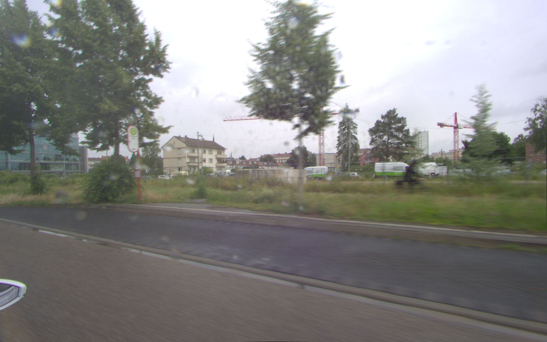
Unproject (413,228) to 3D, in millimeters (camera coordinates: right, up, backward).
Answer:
(3260, -1170, -6546)

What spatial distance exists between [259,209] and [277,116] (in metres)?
3.36

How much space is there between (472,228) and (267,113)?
6141 mm

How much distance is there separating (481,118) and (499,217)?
12.2 m

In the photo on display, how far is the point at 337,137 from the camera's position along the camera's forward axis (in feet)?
259

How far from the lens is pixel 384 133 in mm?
72239

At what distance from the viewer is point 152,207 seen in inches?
446

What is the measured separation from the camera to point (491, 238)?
542 centimetres

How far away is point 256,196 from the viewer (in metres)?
13.2

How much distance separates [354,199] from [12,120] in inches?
883

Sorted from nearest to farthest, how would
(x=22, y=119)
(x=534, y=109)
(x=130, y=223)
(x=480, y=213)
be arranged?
(x=480, y=213) → (x=130, y=223) → (x=22, y=119) → (x=534, y=109)

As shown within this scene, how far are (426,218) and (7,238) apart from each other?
10.9 m

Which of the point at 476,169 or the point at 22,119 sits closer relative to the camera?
the point at 476,169

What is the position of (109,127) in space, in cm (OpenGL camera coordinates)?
(-786, 225, -1334)

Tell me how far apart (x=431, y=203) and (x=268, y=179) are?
13.9 meters

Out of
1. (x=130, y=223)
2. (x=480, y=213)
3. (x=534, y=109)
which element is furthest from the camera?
(x=534, y=109)

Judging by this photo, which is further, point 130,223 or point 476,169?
point 476,169

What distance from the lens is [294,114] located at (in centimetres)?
837

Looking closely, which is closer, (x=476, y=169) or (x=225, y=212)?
(x=225, y=212)

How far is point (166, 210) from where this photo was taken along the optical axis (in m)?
10.2

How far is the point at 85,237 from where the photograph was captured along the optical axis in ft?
23.4

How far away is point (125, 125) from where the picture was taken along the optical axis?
14.1 meters

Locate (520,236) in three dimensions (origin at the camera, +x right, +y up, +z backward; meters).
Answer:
(4.98, -1.18, -5.65)
